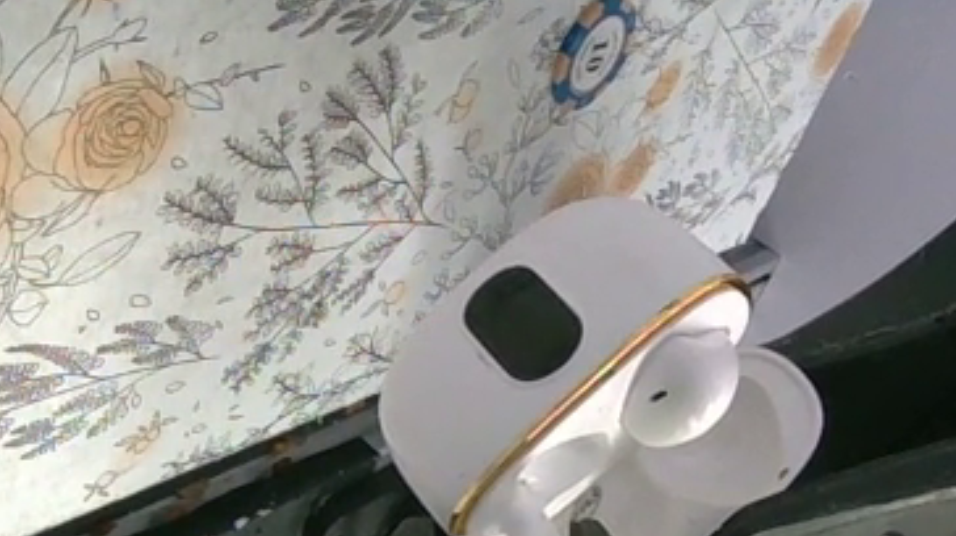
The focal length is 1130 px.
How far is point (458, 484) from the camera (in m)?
0.15
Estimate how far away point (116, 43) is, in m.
0.22
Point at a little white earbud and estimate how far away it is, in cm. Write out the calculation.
Position in the image: (689, 366)
Edge pixels: (631, 388), (736, 388)
Apparent size = 736 − 631 = 105 px
Physical size ≈ 1.5 cm
Depth = focal length × physical size ÷ apparent size = 1130 × 1.5 ÷ 105 = 16.1 cm
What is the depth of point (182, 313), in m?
0.28
